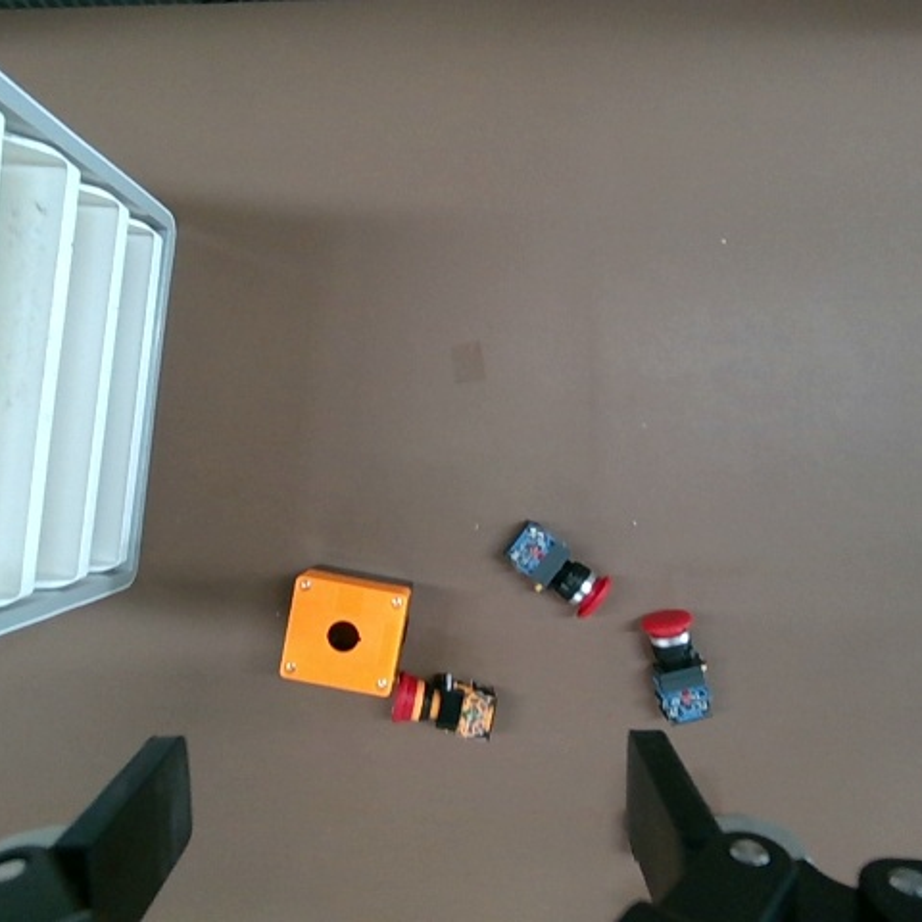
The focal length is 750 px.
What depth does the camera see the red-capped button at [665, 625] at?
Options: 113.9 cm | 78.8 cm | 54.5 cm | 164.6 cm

54.5 cm

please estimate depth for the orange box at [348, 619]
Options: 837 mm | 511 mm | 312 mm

511 mm

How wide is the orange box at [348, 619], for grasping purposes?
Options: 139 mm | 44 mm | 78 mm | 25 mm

78 mm

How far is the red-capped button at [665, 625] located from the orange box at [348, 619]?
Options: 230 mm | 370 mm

230 mm

